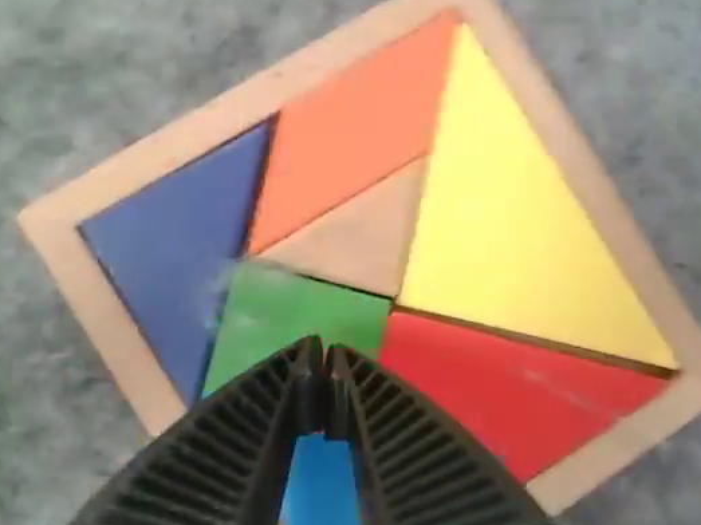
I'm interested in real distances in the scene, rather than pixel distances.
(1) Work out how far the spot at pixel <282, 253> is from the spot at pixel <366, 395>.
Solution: ~4.4cm
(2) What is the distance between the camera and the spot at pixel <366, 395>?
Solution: ~11.4cm
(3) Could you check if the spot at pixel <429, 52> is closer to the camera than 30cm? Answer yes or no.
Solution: yes
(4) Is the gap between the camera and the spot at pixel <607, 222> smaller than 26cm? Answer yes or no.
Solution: yes
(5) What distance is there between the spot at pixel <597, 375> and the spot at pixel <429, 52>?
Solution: ~8.6cm
